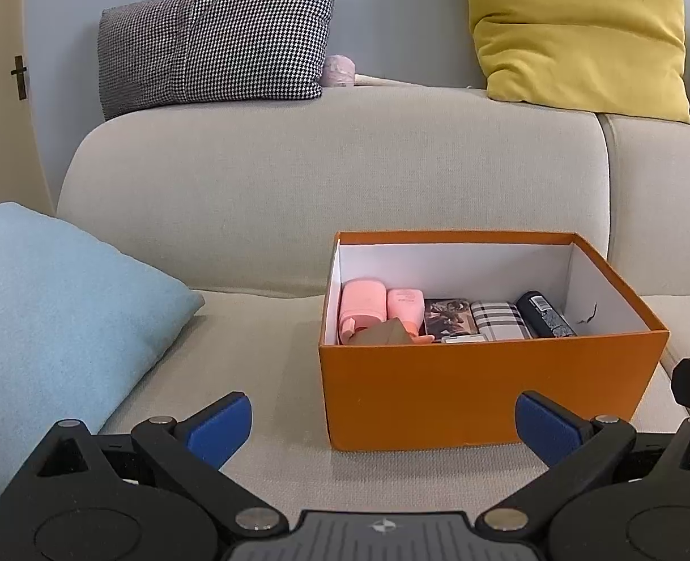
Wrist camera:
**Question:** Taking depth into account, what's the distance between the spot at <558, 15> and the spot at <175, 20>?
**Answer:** approximately 0.641 m

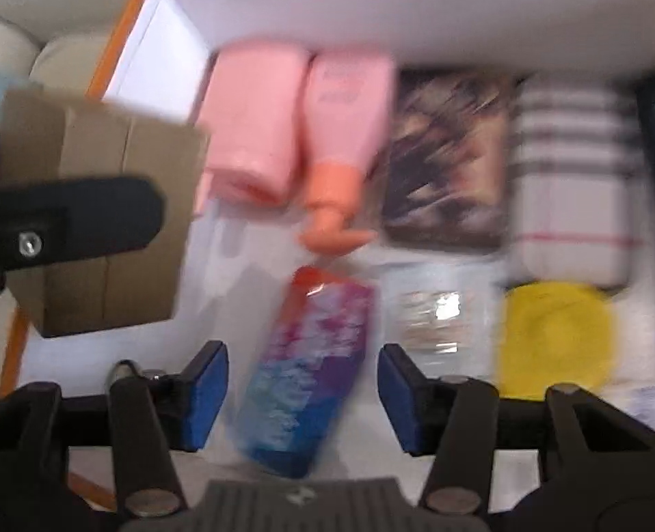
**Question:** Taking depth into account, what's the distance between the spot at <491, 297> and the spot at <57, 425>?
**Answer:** approximately 0.147 m

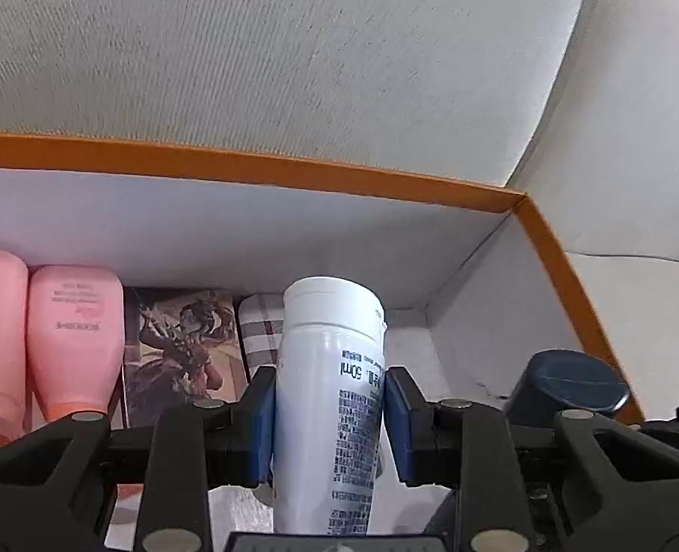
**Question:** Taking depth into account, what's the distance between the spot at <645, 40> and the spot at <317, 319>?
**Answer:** approximately 0.449 m

